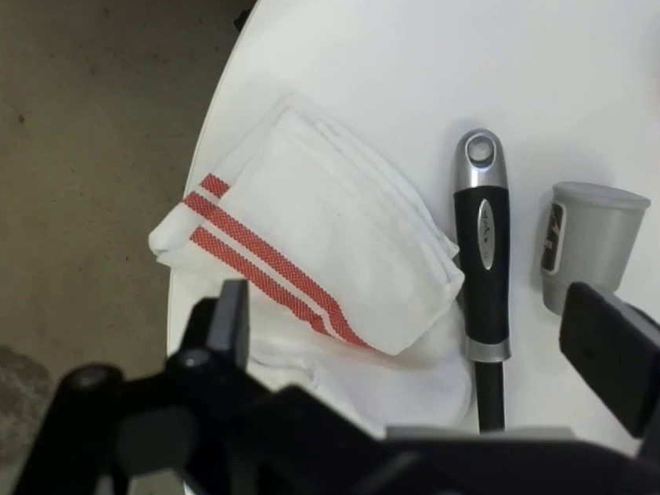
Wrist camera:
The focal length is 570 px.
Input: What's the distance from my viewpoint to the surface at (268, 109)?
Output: 36.5 centimeters.
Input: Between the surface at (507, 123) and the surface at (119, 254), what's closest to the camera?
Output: The surface at (507, 123).
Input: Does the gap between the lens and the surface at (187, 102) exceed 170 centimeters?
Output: No.
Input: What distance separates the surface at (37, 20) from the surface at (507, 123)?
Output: 117.9 centimeters.
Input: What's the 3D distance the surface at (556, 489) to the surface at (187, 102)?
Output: 119.4 centimeters.
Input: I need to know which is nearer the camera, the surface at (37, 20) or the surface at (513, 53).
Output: The surface at (513, 53).
